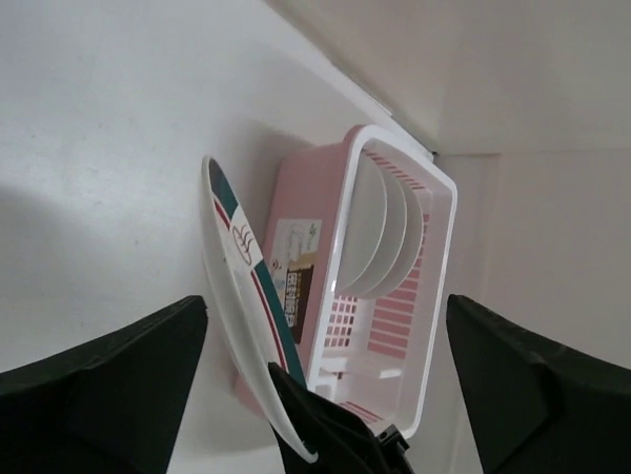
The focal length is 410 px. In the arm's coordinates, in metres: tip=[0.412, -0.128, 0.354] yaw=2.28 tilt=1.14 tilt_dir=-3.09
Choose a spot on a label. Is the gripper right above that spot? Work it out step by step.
Label: at (298, 236)
Spot straight below the gripper: (25, 258)
Gap right in the image: about 0.262 m
Gap up in the image: about 0.012 m
Image right, in the arm's axes = (cos(yaw), sin(yaw)) = (cos(2.28), sin(2.28)) = (-0.651, 0.759)
Image up, in the arm's axes = (-sin(yaw), cos(yaw)) = (-0.759, -0.651)
Move = gap right * image right + gap up * image up = 0.262 * (-0.651, 0.759) + 0.012 * (-0.759, -0.651) = (-0.180, 0.191) m
Goal = tip + move = (0.412, -0.128) + (-0.180, 0.191) = (0.232, 0.063) m
Distance to move = sqrt((-0.180)^2 + 0.191^2) = 0.262 m
Lined up (within 0.02 m)? 0.262 >= 0.02, so no
